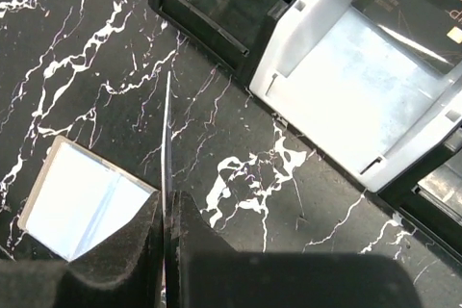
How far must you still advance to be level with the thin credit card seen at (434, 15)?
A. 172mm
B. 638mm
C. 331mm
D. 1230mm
A

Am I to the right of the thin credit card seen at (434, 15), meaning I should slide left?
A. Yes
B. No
B

